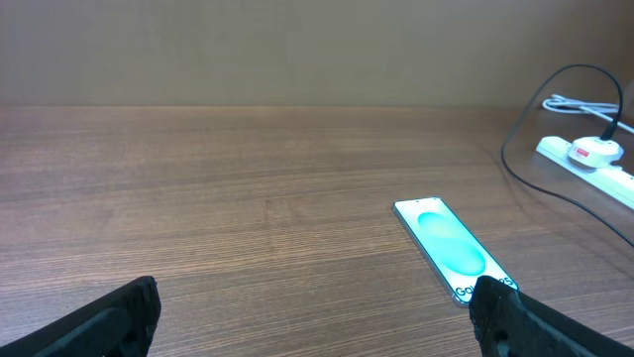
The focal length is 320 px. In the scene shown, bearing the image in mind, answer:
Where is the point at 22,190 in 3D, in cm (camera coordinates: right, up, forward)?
(-32.7, -1.3, 35.1)

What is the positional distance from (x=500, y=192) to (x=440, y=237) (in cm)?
16.7

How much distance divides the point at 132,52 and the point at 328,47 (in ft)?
1.071

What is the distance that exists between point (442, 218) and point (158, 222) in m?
0.317

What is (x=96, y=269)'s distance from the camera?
28.1 cm

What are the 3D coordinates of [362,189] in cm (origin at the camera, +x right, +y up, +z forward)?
(5.8, -1.4, 42.3)

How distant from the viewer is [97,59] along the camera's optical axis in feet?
1.653

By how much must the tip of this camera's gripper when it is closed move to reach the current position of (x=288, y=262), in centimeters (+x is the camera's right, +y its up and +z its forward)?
(-2.8, -4.7, 21.6)

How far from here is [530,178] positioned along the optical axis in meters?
0.499

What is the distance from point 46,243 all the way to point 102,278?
77 millimetres

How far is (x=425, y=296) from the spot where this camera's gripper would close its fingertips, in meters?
0.236

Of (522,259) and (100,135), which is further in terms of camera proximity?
(100,135)

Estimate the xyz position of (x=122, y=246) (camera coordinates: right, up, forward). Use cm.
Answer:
(-18.7, -6.4, 30.4)

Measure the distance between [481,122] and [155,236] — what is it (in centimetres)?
63.3

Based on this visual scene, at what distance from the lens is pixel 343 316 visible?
270 mm

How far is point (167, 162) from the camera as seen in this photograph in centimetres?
42.6

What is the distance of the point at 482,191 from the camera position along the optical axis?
0.450 m

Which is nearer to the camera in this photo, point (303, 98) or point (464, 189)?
point (464, 189)

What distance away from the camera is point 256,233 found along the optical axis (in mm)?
338

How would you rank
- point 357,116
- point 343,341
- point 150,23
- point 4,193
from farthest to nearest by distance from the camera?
point 357,116
point 150,23
point 4,193
point 343,341

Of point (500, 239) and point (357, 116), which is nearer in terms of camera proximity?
point (500, 239)

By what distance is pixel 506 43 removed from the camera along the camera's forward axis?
0.666 metres

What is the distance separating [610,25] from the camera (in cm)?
69.9

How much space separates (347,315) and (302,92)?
1.483 feet

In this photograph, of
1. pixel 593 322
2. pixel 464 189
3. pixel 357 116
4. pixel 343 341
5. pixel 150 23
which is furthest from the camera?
pixel 357 116

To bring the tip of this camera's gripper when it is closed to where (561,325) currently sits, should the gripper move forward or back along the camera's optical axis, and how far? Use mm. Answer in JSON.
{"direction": "back", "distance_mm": 31}

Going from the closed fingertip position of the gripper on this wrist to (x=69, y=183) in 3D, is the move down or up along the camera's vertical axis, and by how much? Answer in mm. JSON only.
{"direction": "up", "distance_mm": 28}
